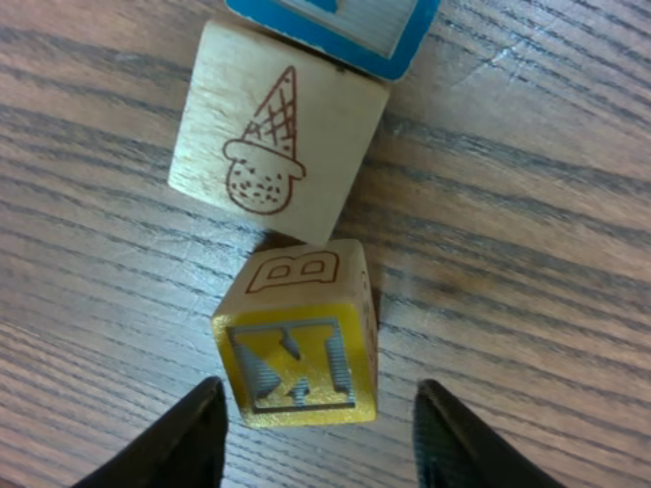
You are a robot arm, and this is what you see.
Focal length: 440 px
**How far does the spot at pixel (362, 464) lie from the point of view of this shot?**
That's 14.0 cm.

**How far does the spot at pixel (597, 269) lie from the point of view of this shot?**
That's 10.6 cm.

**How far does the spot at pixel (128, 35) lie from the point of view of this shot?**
That's 9.6 cm.

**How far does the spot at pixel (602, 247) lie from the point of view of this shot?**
That's 10.3 cm.

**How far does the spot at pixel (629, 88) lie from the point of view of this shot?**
That's 8.9 cm.

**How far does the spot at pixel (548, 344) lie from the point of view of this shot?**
That's 11.5 cm.

